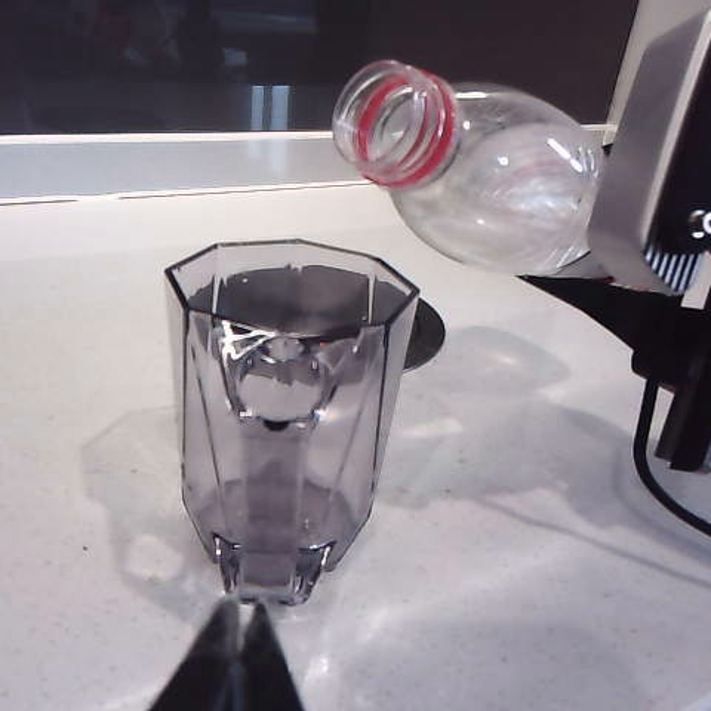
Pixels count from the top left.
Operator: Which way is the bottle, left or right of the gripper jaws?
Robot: right
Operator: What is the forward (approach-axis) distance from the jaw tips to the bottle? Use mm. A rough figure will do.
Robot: 152
